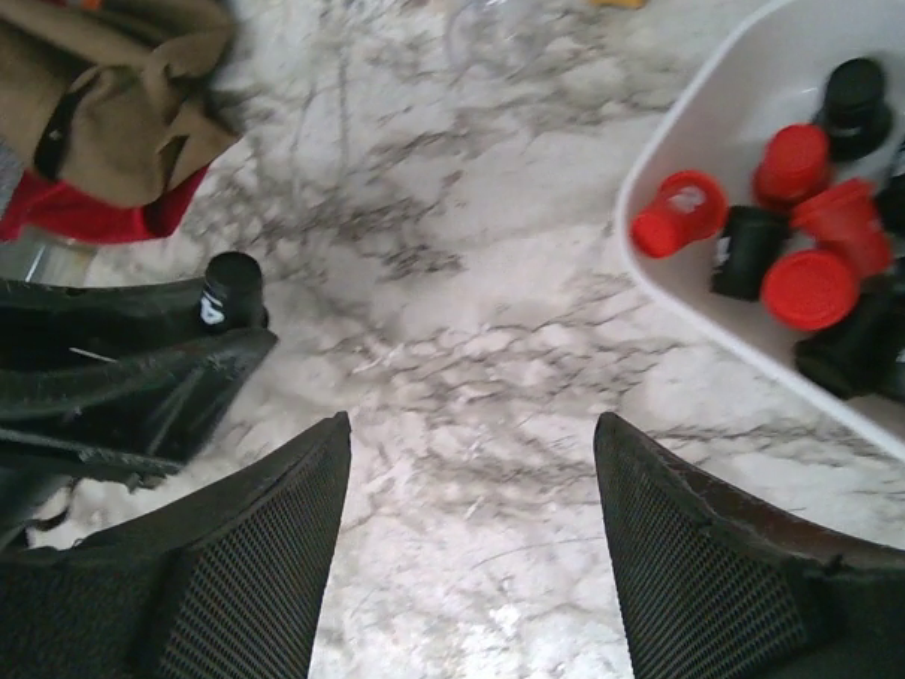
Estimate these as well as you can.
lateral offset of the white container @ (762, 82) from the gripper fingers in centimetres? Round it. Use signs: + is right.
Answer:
+15
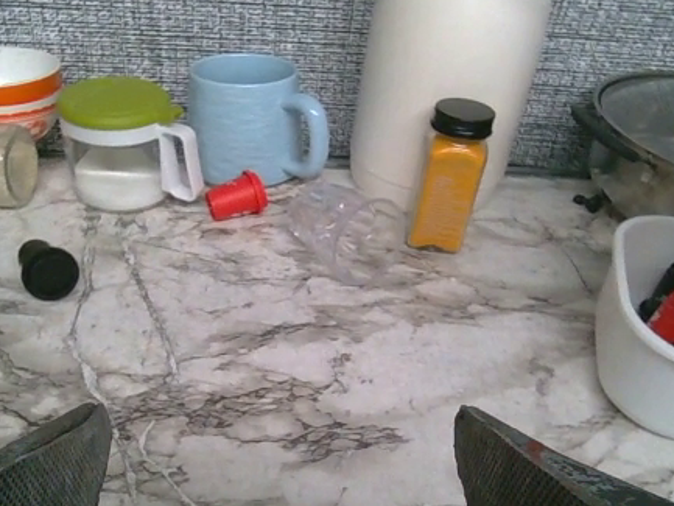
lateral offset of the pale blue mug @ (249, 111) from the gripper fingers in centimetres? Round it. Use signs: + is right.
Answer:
-2
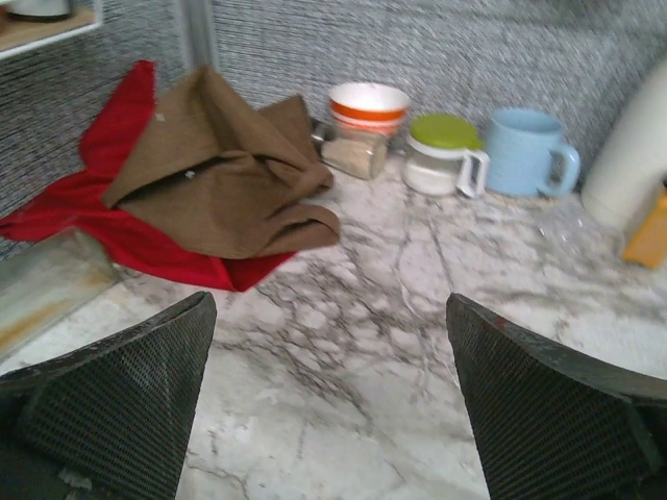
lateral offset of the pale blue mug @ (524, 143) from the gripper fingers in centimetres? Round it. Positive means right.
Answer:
+24
